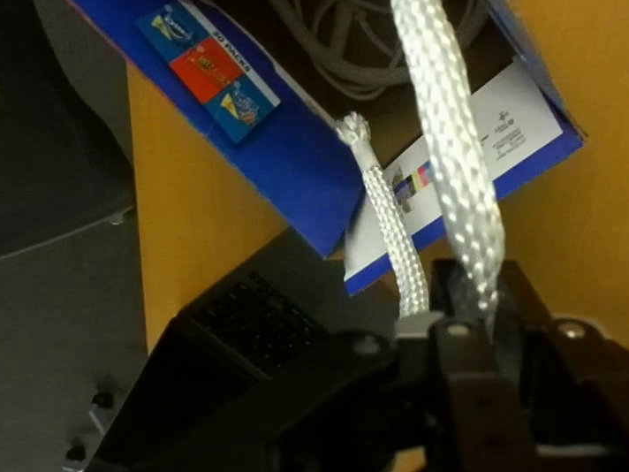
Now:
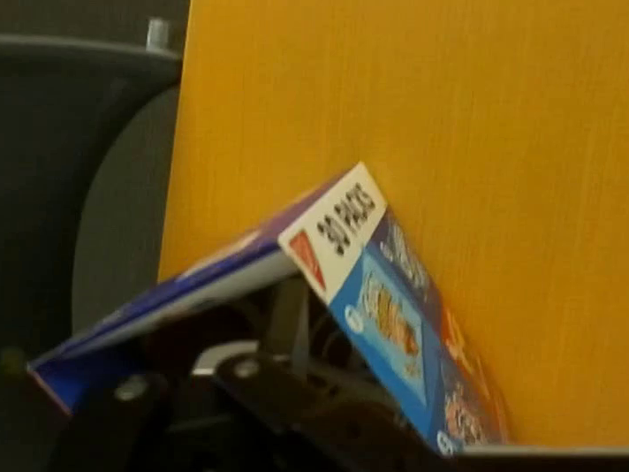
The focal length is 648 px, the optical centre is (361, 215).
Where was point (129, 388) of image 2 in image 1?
on the gripper
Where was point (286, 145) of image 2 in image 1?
out of view
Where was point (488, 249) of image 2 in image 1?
out of view
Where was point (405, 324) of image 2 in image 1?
out of view
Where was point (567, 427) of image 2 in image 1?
[578, 25]
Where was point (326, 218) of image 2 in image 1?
out of view
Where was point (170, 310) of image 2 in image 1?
out of view
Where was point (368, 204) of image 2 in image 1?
out of view
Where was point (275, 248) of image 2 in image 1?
out of view
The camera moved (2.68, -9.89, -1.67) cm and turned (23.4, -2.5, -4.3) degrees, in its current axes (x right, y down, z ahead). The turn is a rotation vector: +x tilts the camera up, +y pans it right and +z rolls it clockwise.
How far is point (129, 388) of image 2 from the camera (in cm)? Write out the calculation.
Same point in image 1: it moves with the camera, so can't triangulate
Depth ≈ 10.6 cm
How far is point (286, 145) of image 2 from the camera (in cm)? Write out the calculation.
Same point in image 1: out of view, so can't triangulate
Depth ≈ 54.1 cm
